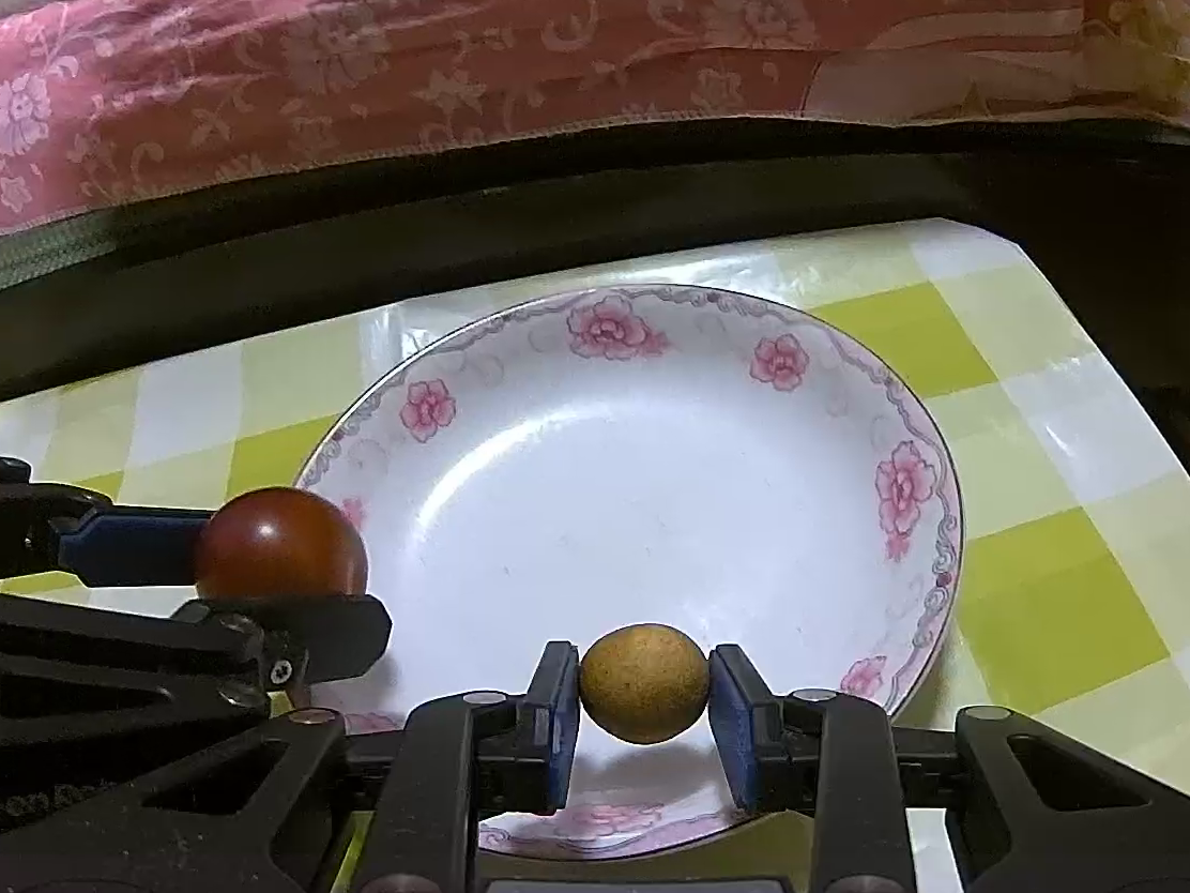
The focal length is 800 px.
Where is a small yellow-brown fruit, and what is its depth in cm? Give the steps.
Pixel: (643, 682)
Edge pixels: (644, 623), (644, 745)
Apparent span = 745 - 623 = 122 px
Actual span: about 2.3 cm
Distance from the camera = focal length * actual span / apparent span = 800 * 2.3 / 122 = 15.1 cm
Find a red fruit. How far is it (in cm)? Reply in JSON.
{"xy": [279, 546], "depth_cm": 15.9}
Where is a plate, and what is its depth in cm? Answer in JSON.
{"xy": [636, 487], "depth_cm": 23.4}
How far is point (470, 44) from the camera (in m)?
0.26
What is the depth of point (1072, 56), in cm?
26.5
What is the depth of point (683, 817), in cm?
14.5
